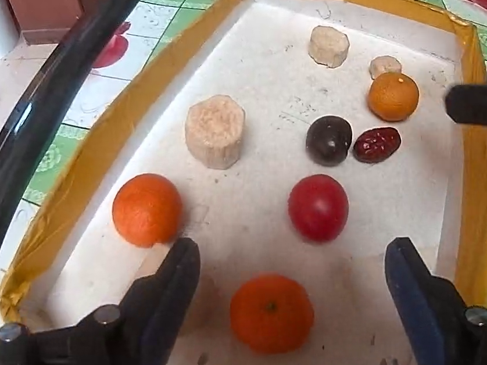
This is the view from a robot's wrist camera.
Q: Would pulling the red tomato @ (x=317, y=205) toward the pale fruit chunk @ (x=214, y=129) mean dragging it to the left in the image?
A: yes
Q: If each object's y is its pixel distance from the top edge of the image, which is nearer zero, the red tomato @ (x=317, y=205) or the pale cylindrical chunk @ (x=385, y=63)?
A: the pale cylindrical chunk
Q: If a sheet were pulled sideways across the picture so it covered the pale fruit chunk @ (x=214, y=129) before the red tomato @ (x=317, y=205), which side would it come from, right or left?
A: left
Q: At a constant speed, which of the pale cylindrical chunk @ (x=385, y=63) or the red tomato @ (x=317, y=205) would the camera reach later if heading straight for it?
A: the pale cylindrical chunk
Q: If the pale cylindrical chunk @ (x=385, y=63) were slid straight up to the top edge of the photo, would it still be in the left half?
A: no
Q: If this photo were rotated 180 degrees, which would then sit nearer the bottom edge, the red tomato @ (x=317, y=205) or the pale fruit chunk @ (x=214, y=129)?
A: the pale fruit chunk
